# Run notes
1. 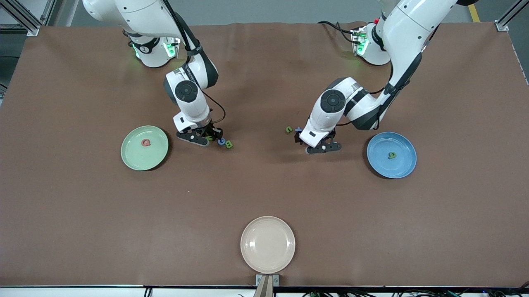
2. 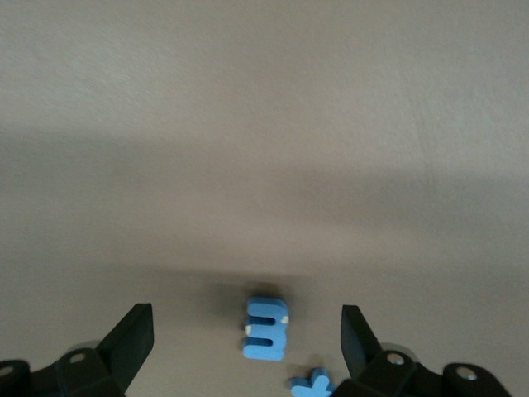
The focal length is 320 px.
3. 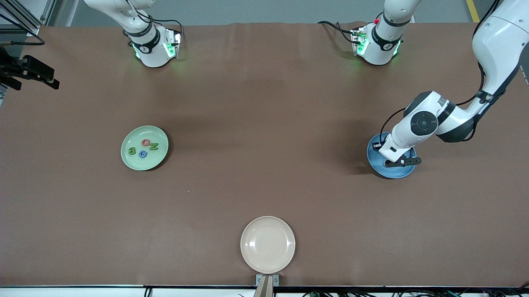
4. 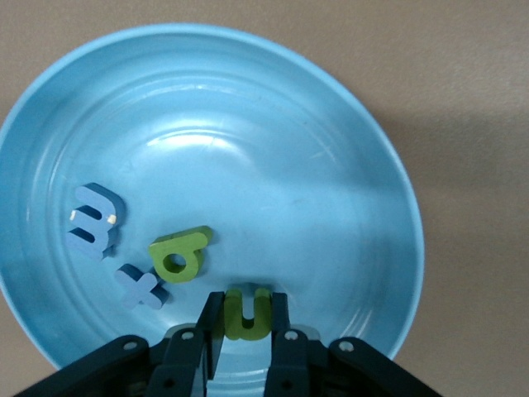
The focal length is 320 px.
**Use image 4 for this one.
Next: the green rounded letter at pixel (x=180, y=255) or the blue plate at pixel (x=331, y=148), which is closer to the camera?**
the blue plate

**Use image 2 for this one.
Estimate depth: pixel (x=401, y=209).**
177 mm

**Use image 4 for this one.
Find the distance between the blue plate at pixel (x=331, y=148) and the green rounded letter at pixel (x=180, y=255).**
92 mm

